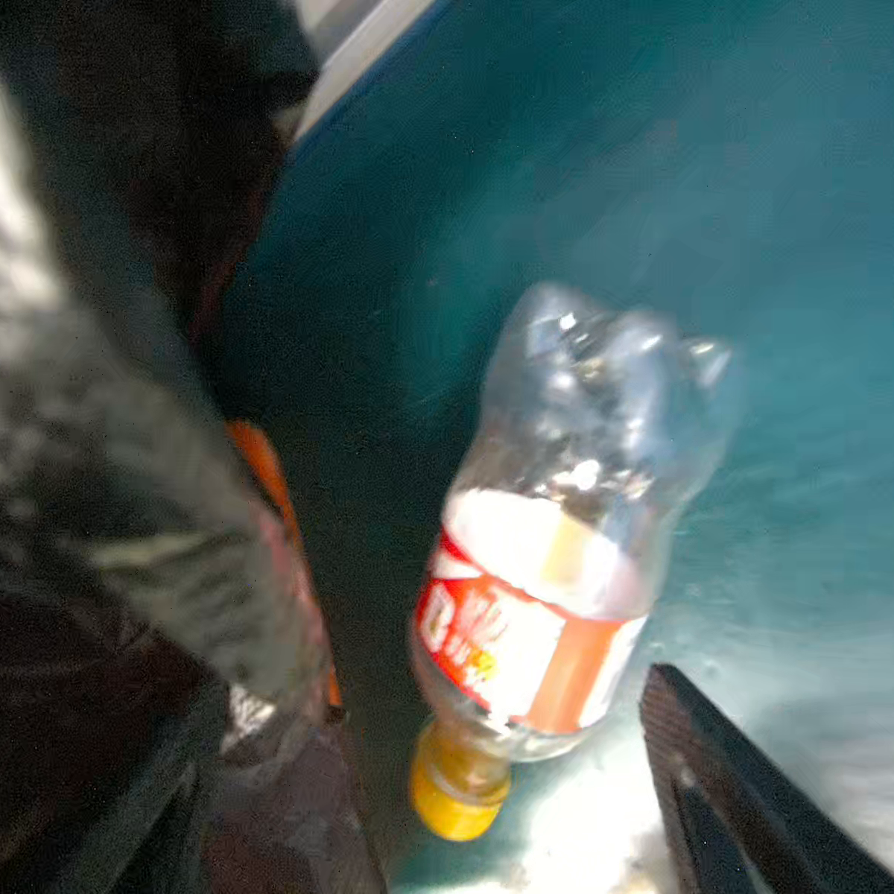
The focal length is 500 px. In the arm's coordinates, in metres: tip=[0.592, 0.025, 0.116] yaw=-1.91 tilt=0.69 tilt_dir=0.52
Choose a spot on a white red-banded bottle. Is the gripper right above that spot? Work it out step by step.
White red-banded bottle: pixel (521, 678)
Going straight down, the gripper lands at: (487, 626)
Gap right in the image ≈ 0.008 m
Gap up in the image ≈ -0.011 m
Image right, in the arm's axes = (cos(yaw), sin(yaw)) = (cos(-1.91), sin(-1.91)) = (-0.333, -0.943)
Image up, in the arm's axes = (-sin(yaw), cos(yaw)) = (0.943, -0.333)
Move = gap right × image right + gap up × image up = 0.008 × (-0.333, -0.943) + (-0.011) × (0.943, -0.333) = (-0.013, -0.004) m
Target = tip + move = (0.592, 0.025) + (-0.013, -0.004) = (0.579, 0.021) m
Distance to move = √((-0.013)² + (-0.004)²) = 0.014 m
Lined up (within 0.02 m)? 0.014 < 0.02, so yes
